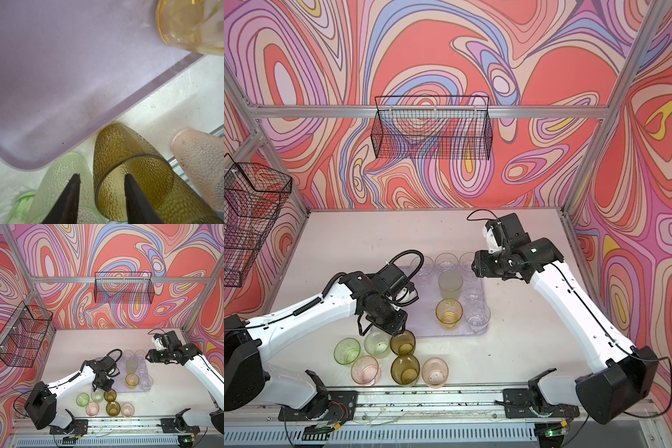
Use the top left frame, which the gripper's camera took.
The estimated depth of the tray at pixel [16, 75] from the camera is 12 centimeters.
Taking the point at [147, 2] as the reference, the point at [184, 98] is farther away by 6 centimeters.
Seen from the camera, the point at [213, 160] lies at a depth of 15 centimeters.
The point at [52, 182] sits 13 centimeters from the camera.
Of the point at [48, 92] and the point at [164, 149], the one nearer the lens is the point at [48, 92].
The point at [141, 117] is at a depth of 18 centimeters.
